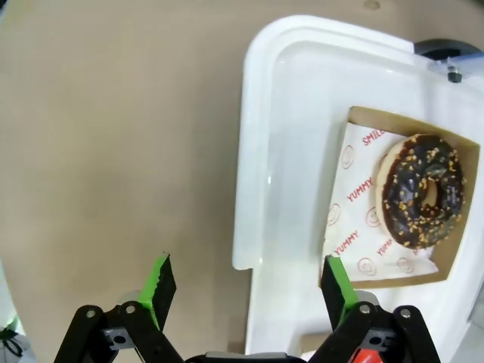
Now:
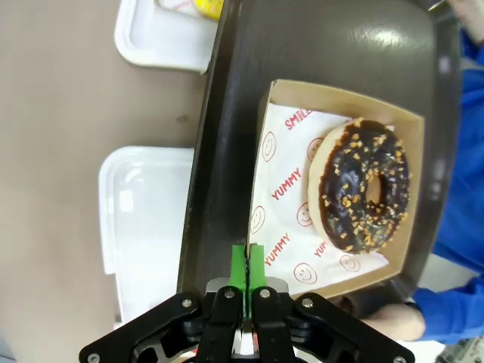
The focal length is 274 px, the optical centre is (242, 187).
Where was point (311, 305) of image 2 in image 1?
on the gripper
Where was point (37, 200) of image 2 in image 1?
[105, 122]
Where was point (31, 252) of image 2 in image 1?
[83, 226]
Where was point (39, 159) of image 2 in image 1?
[119, 50]
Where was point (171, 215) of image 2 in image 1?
[365, 158]
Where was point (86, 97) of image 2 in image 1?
out of view
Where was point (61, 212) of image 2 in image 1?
[151, 145]
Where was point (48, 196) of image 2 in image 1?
[128, 114]
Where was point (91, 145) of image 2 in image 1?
[224, 23]
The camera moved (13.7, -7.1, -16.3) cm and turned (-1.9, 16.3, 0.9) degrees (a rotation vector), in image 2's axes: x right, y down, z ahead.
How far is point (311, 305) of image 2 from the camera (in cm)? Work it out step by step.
Same point in image 1: it moves with the camera, so can't triangulate
Depth by eye ≈ 9.3 cm
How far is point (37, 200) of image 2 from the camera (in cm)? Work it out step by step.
Same point in image 1: (105, 122)
Lens distortion: too large to triangulate
Depth by eye ≈ 31.3 cm
